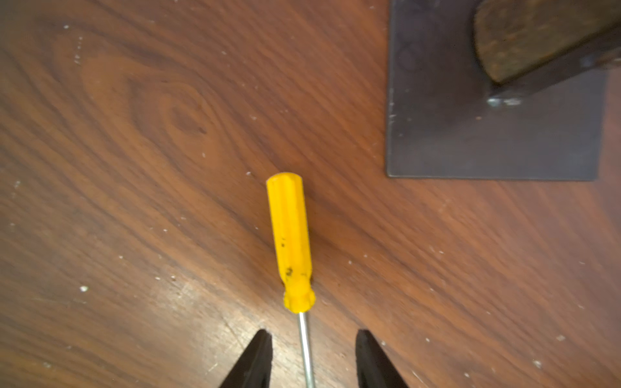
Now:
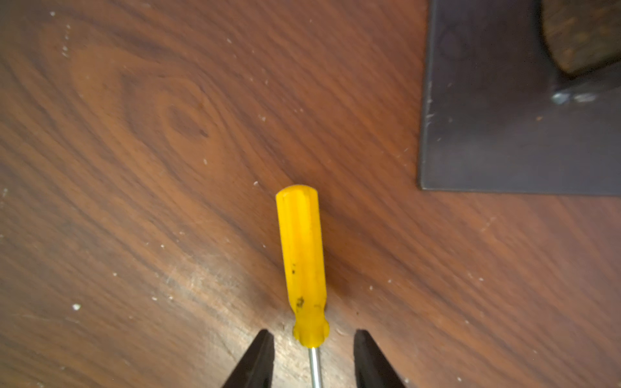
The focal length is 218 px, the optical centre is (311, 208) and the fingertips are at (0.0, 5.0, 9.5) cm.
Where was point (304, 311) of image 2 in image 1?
[292, 279]
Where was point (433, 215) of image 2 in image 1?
[399, 199]
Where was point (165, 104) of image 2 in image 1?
[168, 105]
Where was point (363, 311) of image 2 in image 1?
[343, 283]
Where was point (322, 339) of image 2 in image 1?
[309, 306]
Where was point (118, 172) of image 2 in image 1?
[124, 164]
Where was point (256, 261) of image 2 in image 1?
[249, 241]
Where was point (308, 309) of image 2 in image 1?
[296, 277]
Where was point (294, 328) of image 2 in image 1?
[284, 297]
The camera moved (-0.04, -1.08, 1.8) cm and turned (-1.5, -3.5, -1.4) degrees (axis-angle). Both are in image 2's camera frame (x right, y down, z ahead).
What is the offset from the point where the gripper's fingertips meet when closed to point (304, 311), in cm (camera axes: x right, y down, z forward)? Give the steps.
In image 1: (292, 279)
Lens distortion: small
Without the rotation = (292, 279) rotated by (1.5, 3.5, 1.4) degrees = (304, 272)
Disparity in y = 272 - 311 = -39 px
Pixels from centre = 272 - 208 = 64 px
Depth = (focal length * move down - pixels from centre * move ahead) / disparity = (218 * (-1.08) - 64 * 1.8) / (-39) = (-235.44 - 115.2) / (-39) = -350.64 / (-39) = 9.0 cm
Right of the camera ≈ -0.3 cm
Down from the camera ≈ 3.9 cm
Offset = (right, down, depth) - fingertips = (-0.3, 3.9, 9.0) - (0.0, 5.0, 9.5) = (-0.3, -1.1, -0.5) cm
Between the fingers? maybe
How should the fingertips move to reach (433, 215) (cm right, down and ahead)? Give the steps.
In image 1: (399, 199)
Lens distortion: small
Without the rotation = (399, 199) rotated by (1.5, 3.5, 1.4) degrees = (415, 195)
Disparity in y = 195 - 215 = -20 px
Pixels from centre = 195 - 208 = -13 px
Depth = (focal length * move down - pixels from centre * move ahead) / disparity = (218 * (-1.08) - (-13) * 1.8) / (-20) = (-235.44 - (-23.4)) / (-20) = -212.04 / (-20) = 10.6 cm
Right of the camera = (x - centre x) * depth / focal length = (433 - 311) * 10.6 / 218 = 5.9 cm
Down from the camera = (y - centre y) * depth / focal length = (215 - 208) * 10.6 / 218 = 0.3 cm
Offset = (right, down, depth) - fingertips = (5.9, 0.3, 10.6) - (0.0, 5.0, 9.5) = (5.9, -4.7, 1.1) cm
Between the fingers? no
